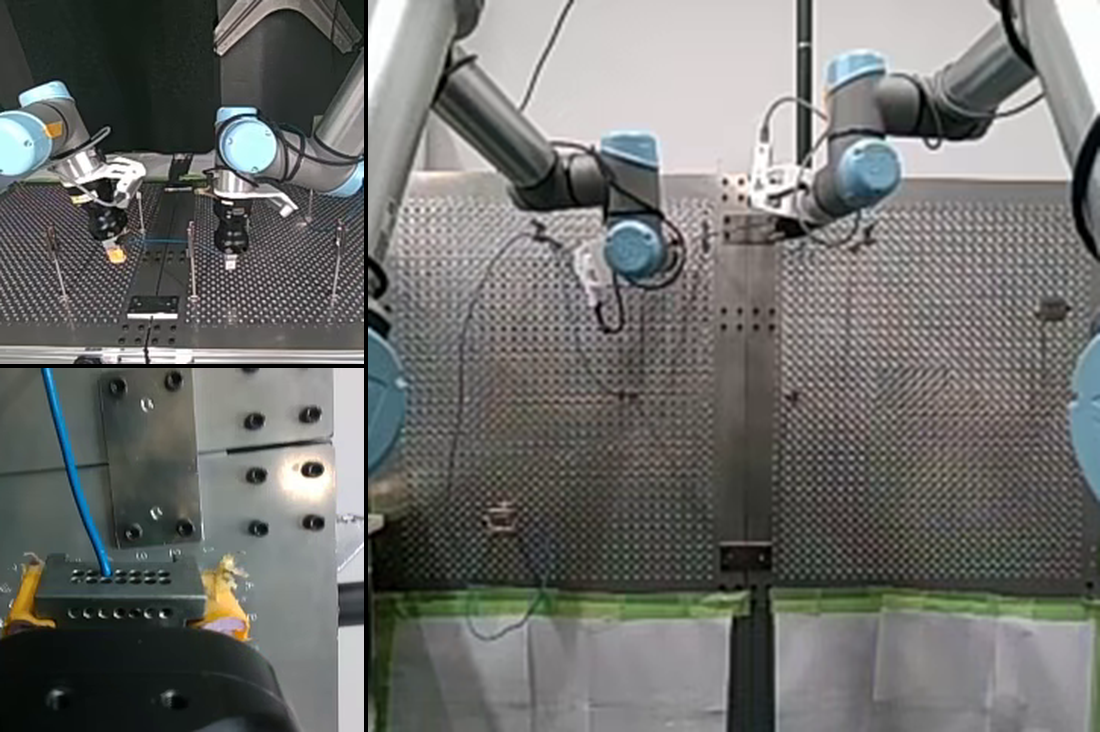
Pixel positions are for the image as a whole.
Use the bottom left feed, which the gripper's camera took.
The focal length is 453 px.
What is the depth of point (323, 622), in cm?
27.3
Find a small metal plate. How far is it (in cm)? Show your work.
Pixel: (150, 455)
Endpoints: (108, 459), (196, 454)
Apparent span = √((196 − 108)² + (459 − 454)²) = 88 px
Actual span ≈ 5.0 cm
Distance from the camera = focal length × actual span ÷ apparent span = 453 × 5.0 ÷ 88 = 25.7 cm
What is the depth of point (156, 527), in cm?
26.4
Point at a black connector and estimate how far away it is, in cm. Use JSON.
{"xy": [114, 591], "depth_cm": 11.5}
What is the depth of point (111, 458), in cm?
25.9
